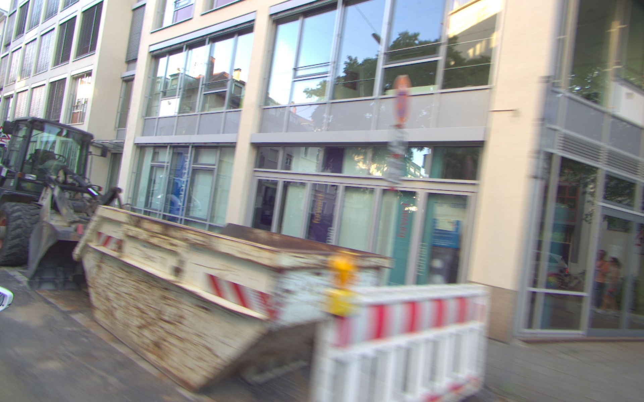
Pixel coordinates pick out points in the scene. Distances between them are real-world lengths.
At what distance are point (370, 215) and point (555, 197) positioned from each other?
3.28 metres

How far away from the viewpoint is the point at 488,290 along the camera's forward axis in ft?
17.4

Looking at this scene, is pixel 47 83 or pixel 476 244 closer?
pixel 476 244

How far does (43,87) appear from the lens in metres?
18.8

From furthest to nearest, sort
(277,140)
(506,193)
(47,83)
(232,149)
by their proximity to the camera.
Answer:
1. (47,83)
2. (232,149)
3. (277,140)
4. (506,193)

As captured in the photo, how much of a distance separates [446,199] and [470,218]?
24.1 inches

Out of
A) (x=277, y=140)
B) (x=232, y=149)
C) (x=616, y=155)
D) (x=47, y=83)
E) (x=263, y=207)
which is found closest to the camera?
(x=616, y=155)

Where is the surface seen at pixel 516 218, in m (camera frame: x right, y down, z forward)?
(3.04, 0.13, 5.21)

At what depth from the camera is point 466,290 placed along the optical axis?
5.67 meters

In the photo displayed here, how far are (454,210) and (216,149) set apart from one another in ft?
22.8

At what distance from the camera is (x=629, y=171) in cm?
639

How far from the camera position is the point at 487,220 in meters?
5.45

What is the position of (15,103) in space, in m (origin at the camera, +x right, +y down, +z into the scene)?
(-20.40, -6.83, 21.94)

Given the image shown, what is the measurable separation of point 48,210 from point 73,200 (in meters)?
0.69

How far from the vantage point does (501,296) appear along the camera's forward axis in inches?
205

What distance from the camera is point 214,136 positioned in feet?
33.0

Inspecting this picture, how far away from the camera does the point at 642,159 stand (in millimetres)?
6445

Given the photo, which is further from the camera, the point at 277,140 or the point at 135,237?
the point at 277,140

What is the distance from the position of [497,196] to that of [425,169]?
1477 mm

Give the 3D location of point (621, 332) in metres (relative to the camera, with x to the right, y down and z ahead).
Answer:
(5.71, 2.27, 6.35)

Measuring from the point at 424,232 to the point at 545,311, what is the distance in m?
2.44

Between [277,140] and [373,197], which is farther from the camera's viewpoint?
[277,140]

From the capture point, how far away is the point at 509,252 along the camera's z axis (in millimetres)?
5227
